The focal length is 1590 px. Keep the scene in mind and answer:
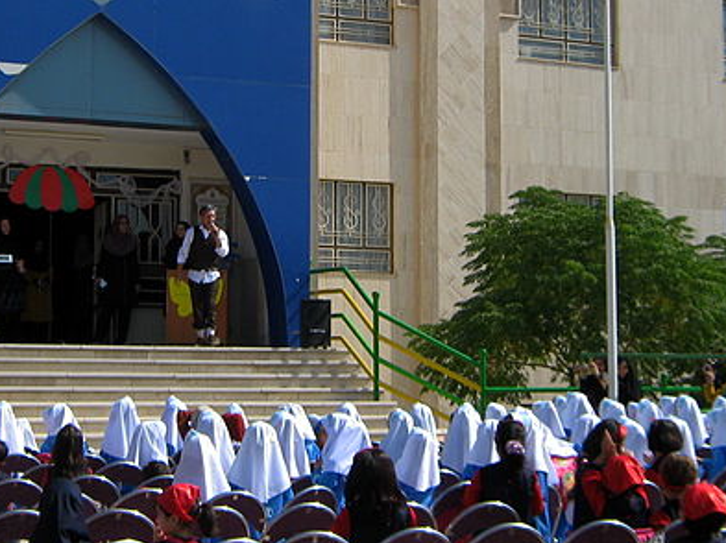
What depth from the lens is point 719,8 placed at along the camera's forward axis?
89.8 ft

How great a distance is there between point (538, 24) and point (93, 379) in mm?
10694

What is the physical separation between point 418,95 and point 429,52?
2.20 feet

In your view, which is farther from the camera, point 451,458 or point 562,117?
point 562,117

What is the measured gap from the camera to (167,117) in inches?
845

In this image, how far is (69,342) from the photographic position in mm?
24112

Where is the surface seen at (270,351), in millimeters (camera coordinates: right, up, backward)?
(-1209, -1048, -20861)

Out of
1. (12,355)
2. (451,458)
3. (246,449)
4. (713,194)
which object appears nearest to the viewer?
(246,449)

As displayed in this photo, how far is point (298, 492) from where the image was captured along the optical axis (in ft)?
36.5

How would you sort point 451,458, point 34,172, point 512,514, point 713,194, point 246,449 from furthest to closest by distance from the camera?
1. point 713,194
2. point 34,172
3. point 451,458
4. point 246,449
5. point 512,514

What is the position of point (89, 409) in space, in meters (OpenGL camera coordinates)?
(-3.08, -1.55, -17.98)

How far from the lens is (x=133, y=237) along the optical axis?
22.6 meters

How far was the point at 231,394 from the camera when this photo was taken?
19306 millimetres

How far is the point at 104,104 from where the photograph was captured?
21.0 m

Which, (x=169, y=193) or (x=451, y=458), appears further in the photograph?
(x=169, y=193)

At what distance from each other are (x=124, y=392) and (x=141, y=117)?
14.2 ft

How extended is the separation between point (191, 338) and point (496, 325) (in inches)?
171

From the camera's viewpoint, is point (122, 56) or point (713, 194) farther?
point (713, 194)

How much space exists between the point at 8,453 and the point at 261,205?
10.3m

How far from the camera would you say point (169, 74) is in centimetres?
2126

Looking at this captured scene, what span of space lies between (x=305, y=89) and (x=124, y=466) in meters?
11.2

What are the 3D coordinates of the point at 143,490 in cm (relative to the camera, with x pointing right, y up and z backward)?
(-134, -133, -972)

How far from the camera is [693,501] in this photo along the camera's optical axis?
7.76m
